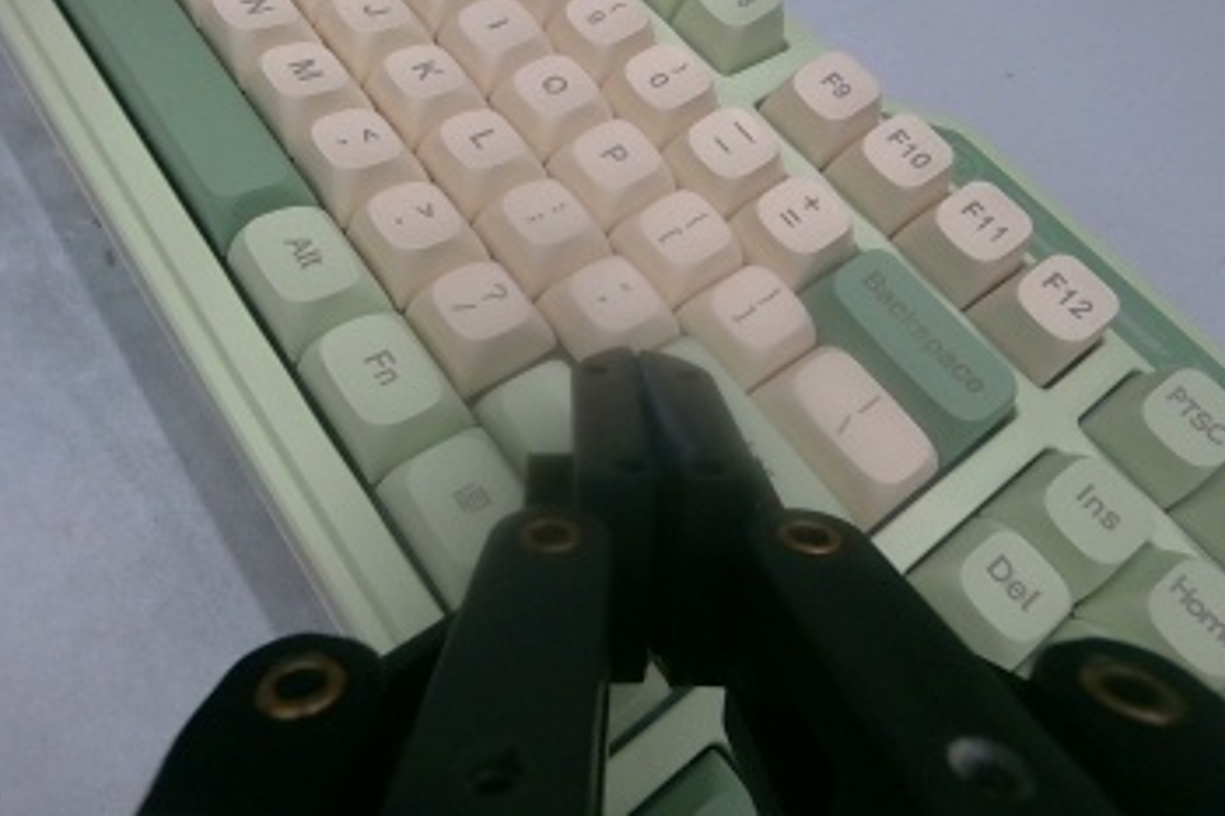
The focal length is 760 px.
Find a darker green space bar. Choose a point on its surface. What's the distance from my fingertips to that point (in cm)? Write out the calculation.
Where the fingertips would meet: pixel (632, 453), depth ≈ 11.2 cm
Darker green space bar: pixel (236, 180), depth ≈ 12.1 cm
Ahead = object depth - fingertip depth = 12.1 - 11.2 = 0.9 cm
Right of the fingertips ≈ -6.2 cm
Down from the fingertips ≈ -4.3 cm
Total distance = sqrt(ahead^2 + right^2 + down^2) = sqrt(0.9^2 + (-6.2)^2 + (-4.3)^2) = 7.6 cm
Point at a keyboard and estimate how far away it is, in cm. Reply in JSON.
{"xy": [446, 180], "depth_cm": 13.0}
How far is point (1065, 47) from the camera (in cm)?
24.1
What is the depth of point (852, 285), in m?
0.125
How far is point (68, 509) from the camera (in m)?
0.118
